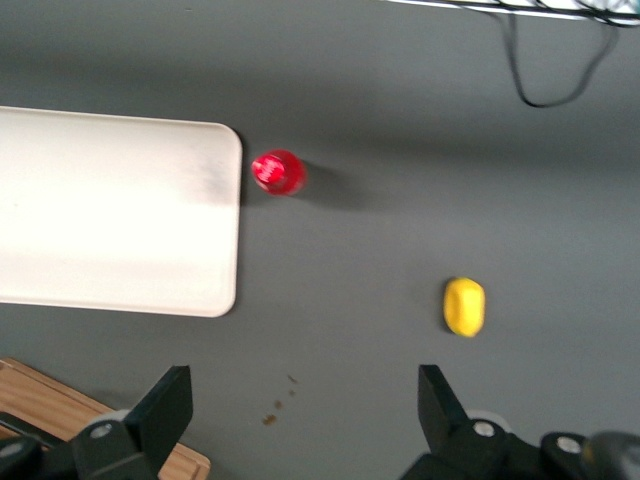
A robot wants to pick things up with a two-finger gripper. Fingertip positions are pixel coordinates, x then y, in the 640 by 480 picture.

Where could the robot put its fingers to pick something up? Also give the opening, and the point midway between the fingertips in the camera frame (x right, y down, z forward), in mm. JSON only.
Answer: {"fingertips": [[261, 197], [291, 149]], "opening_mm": 56, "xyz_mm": [-48, -66, 382]}

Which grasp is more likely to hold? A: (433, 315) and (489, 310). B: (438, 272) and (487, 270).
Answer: A

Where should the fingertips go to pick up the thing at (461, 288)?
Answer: [[450, 334], [470, 275]]

